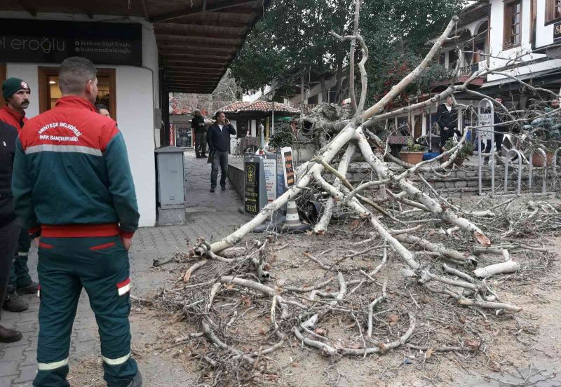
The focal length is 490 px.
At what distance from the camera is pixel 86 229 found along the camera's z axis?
262 centimetres

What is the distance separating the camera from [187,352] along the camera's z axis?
3551mm

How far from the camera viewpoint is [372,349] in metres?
3.43

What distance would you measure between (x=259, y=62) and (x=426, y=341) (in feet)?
62.3

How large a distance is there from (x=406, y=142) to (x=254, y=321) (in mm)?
8977

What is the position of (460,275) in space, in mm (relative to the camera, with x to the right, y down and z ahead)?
(1651, 756, 4520)

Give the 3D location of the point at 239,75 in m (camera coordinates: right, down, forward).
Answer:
(-1.82, -5.25, 21.89)

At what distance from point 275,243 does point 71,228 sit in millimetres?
3670

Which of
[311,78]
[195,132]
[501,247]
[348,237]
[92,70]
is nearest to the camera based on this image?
[92,70]

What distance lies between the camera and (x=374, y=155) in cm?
673

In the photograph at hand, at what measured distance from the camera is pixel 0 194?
3836 mm

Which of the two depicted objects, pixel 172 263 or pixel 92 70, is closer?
pixel 92 70

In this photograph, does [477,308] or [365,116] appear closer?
[477,308]

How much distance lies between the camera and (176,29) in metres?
9.14

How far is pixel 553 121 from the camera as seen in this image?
366 inches

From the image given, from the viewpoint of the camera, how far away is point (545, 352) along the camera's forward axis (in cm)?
353

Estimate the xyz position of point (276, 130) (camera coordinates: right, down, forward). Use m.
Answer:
(-0.09, -1.48, 11.50)

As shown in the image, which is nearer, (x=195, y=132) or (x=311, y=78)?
(x=195, y=132)

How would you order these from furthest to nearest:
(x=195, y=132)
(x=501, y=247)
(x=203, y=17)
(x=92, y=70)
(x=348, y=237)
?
1. (x=195, y=132)
2. (x=203, y=17)
3. (x=348, y=237)
4. (x=501, y=247)
5. (x=92, y=70)

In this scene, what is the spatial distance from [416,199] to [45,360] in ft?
15.1

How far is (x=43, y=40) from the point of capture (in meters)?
7.12

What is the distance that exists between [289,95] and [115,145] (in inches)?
950

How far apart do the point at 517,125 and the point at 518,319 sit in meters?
5.62
